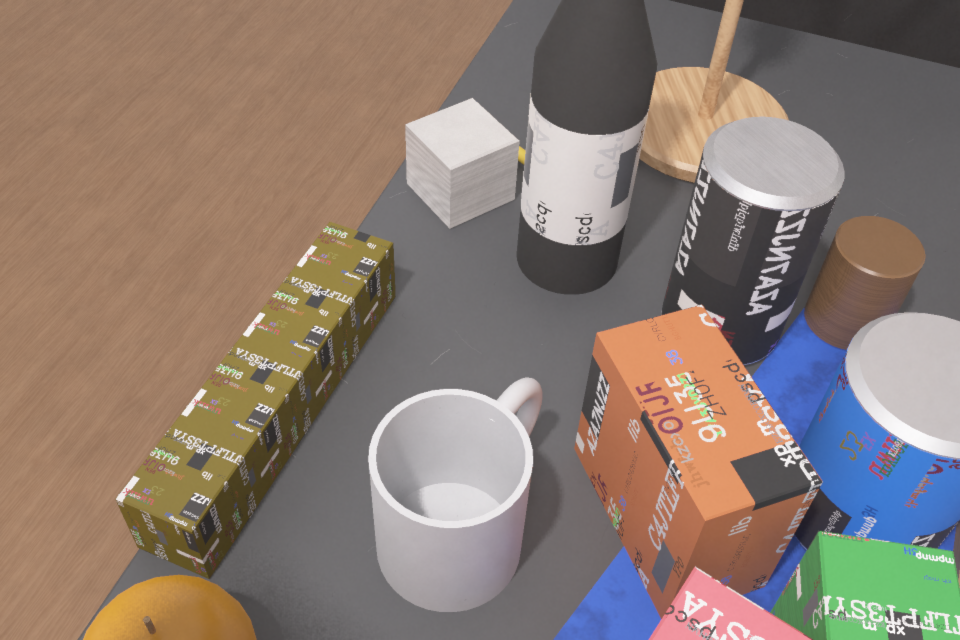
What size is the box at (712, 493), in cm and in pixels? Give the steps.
Physical size ~ 13.4 cm
Opposite edges: (627, 325), (760, 587)
Size in the image = sqrt((760 - 627)**2 + (587 - 325)**2) = 294 px
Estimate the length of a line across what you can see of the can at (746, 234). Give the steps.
Physical size ~ 6.4 cm
Opposite edges: (687, 210), (811, 260)
Size in the image = sqrt((811 - 687)**2 + (260 - 210)**2) = 134 px
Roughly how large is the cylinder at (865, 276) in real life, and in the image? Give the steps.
Physical size ~ 7.3 cm
Opposite edges: (831, 344), (893, 221)
Size in the image = sqrt((893 - 831)**2 + (344 - 221)**2) = 138 px
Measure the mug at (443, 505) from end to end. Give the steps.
Physical size ~ 9.9 cm
Opposite edges: (429, 609), (460, 389)
Size in the image = sqrt((460 - 429)**2 + (609 - 389)**2) = 222 px
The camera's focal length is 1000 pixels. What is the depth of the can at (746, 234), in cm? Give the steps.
Distance from the camera = focal length * physical size / size in the image = 1000 * 6.4 / 134 = 47.8 cm
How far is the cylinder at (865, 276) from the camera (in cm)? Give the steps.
Distance from the camera = focal length * physical size / size in the image = 1000 * 7.3 / 138 = 52.9 cm
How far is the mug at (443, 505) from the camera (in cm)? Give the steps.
Distance from the camera = focal length * physical size / size in the image = 1000 * 9.9 / 222 = 44.6 cm
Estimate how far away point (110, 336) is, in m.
1.485
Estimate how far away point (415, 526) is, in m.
0.391
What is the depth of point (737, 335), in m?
0.517
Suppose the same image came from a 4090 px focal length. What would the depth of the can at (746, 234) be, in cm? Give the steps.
Distance from the camera = focal length * physical size / size in the image = 4090 * 6.4 / 134 = 195.3 cm
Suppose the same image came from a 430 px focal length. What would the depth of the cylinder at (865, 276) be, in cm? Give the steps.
Distance from the camera = focal length * physical size / size in the image = 430 * 7.3 / 138 = 22.7 cm
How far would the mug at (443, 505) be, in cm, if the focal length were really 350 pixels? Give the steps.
Distance from the camera = focal length * physical size / size in the image = 350 * 9.9 / 222 = 15.6 cm
